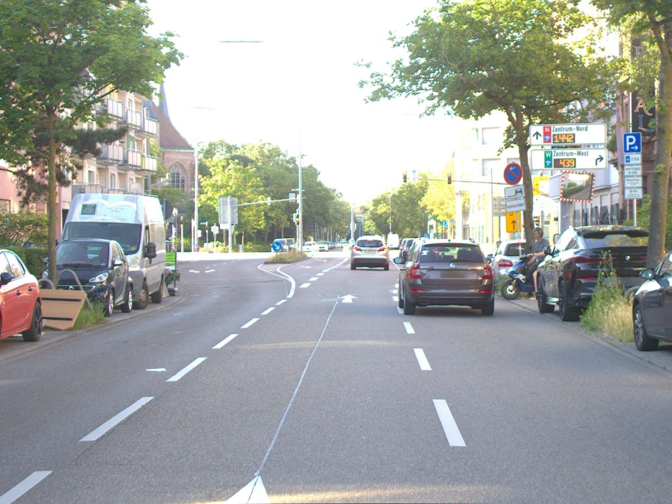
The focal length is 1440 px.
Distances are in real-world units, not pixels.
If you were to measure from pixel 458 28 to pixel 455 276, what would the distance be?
11.5 m

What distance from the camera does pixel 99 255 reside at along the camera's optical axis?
30.6 m

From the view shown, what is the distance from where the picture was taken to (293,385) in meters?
14.7

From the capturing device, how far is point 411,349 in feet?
64.1

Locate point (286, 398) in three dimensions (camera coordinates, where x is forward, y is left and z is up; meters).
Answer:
(13.53, 0.47, -1.36)

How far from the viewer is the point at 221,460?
32.1ft

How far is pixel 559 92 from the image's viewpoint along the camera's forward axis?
3629cm

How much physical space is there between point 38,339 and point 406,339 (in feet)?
18.7

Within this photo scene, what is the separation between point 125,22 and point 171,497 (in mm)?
19032

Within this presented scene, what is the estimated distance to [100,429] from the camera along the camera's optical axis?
38.5ft

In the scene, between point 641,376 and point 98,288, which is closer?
point 641,376

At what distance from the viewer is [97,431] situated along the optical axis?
457 inches

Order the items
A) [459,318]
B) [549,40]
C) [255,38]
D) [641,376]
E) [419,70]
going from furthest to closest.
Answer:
[255,38] → [419,70] → [549,40] → [459,318] → [641,376]

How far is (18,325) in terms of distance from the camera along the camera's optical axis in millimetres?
20136

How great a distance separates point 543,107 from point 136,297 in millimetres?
12050

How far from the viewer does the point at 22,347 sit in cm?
2101

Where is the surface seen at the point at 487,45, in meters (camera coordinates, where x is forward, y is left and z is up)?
(33.89, -3.58, 4.82)

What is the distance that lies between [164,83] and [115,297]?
17.9 feet

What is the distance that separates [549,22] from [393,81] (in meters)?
5.68

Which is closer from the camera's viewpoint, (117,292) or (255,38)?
(117,292)

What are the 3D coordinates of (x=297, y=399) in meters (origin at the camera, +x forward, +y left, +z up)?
(13.46, 0.36, -1.37)

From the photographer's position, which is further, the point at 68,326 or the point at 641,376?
the point at 68,326

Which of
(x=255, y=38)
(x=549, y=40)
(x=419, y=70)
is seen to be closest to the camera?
(x=549, y=40)
